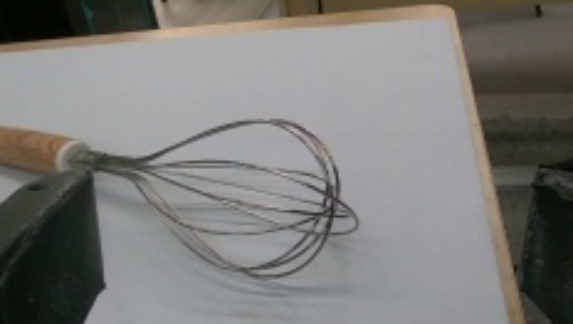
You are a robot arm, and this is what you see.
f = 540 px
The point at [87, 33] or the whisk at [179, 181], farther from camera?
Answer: the point at [87, 33]
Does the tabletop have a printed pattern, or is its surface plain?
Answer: Plain, pale grey
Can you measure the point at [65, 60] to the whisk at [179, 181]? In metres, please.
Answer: 0.254 metres
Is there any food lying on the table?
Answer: No, there isn't.
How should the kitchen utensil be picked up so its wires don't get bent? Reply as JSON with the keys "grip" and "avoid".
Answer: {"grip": "the wooden handle", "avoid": "squeezing the wire loops"}
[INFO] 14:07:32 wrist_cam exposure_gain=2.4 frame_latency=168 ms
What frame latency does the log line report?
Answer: 168 ms
